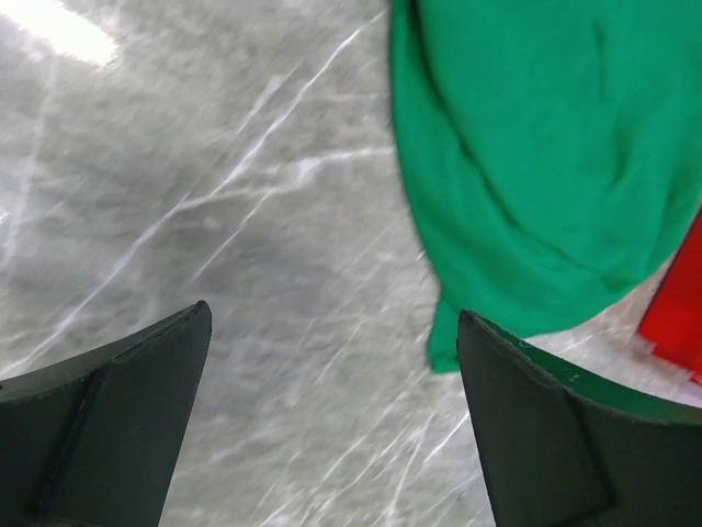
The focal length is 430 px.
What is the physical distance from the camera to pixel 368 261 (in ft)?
0.856

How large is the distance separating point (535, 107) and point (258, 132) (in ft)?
0.632

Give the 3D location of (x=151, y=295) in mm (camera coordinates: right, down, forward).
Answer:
(-93, 14, 202)

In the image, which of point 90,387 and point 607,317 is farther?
point 607,317

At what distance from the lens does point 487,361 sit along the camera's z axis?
0.386 ft

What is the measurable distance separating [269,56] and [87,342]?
155 mm

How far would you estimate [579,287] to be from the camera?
0.340 meters

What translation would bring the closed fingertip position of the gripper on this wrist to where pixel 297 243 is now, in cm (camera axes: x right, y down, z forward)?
(-2.2, -3.0, 8.4)

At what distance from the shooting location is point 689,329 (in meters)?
0.445

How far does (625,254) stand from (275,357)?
11.61 inches

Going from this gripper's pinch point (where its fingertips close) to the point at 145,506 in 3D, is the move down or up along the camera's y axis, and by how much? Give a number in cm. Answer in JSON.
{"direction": "down", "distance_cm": 4.1}

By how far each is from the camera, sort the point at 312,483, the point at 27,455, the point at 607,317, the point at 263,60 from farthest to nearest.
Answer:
the point at 607,317 > the point at 312,483 > the point at 263,60 > the point at 27,455

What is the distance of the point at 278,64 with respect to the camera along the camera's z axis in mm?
200

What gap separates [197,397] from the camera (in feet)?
0.753

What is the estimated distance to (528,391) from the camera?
3.54 inches

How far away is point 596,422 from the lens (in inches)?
2.57

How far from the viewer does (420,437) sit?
339 millimetres

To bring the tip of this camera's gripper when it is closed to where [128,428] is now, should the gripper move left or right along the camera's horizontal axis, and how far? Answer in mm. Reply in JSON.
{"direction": "left", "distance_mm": 44}

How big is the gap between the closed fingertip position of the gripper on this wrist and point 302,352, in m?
0.114

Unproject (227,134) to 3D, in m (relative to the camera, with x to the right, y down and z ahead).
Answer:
(-0.056, -0.061, 0.198)

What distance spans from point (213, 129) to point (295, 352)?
0.131 meters

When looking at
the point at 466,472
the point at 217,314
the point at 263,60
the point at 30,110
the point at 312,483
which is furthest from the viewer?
the point at 466,472

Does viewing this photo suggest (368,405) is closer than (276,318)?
No

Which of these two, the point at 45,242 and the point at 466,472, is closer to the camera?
the point at 45,242

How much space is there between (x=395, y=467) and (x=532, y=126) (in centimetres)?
27.1

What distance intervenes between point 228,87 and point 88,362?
0.143 m

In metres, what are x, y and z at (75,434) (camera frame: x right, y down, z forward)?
(-0.050, 0.031, 0.077)
